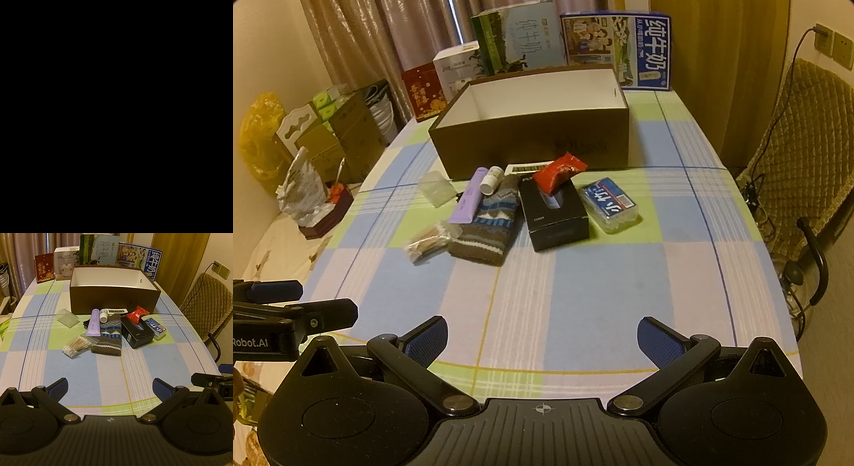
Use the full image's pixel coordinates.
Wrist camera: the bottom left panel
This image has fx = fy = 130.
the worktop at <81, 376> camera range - 13.2 inches
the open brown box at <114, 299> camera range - 18.2 inches
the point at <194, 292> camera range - 35.4 inches
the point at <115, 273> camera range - 23.6 inches
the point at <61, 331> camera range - 16.5 inches
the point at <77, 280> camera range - 23.2 inches
